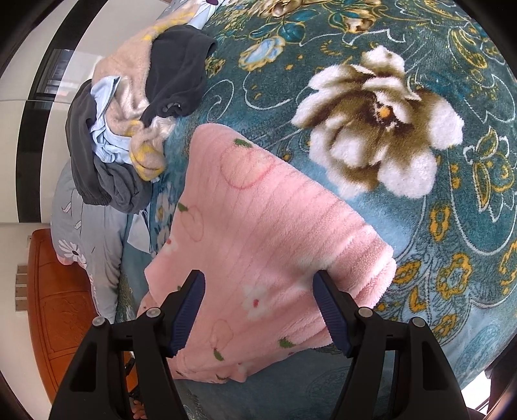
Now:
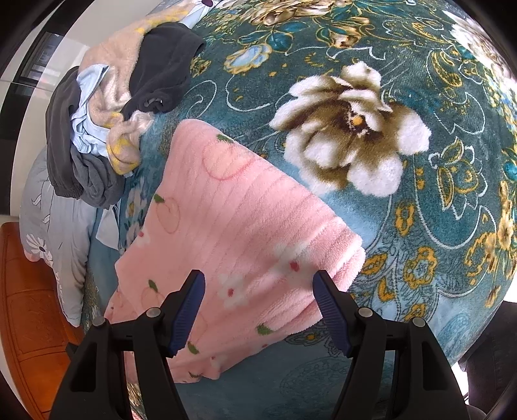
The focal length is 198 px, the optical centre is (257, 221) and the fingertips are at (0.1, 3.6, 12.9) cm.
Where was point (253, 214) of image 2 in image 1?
[276, 225]
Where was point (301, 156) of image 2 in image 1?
[327, 155]
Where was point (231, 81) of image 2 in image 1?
[248, 79]
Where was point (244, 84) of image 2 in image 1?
[261, 80]
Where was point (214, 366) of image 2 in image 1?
[240, 371]
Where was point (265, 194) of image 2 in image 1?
[287, 203]
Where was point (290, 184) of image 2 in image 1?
[314, 191]
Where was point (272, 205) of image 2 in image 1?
[295, 216]
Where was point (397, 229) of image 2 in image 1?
[432, 235]
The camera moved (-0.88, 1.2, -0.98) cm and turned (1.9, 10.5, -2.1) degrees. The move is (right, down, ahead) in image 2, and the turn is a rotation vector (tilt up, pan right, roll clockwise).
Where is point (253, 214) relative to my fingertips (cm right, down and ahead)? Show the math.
Match in image 1: (276, 225)
Lens distortion: small
With the camera's turn undone = (276, 225) rotated by (-1.9, -10.5, 2.1) degrees = (239, 232)
Parallax in y = 232 - 214 = 18 px
Pixels from centre = 232 - 221 = 11 px
Depth = (focal length × move down - pixels from centre × move ahead) / parallax = (198 × 1.2 - 11 × (-0.98)) / 18 = (237.6 - (-10.78)) / 18 = 248.38 / 18 = 13.8 cm
Right of the camera = (x - centre x) × depth / focal length = (253 - 257) × 13.8 / 198 = -0.3 cm
Down from the camera = (y - centre y) × depth / focal length = (214 - 221) × 13.8 / 198 = -0.5 cm
Offset = (right, down, depth) - fingertips = (-0.3, -0.5, 13.8) - (0.1, 3.6, 12.9) = (-0.4, -4.1, 0.9) cm
Would closing now pinch that exact spot? no
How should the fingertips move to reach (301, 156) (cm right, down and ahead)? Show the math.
Match in image 1: (327, 155)
Lens distortion: too large to triangulate
Estimated depth ≈ 18.2 cm
Right of the camera ≈ 4.3 cm
Down from the camera ≈ -6.4 cm
Offset = (right, down, depth) - fingertips = (4.3, -6.4, 18.2) - (0.1, 3.6, 12.9) = (4.2, -10.0, 5.3) cm
Would closing now pinch that exact spot? no
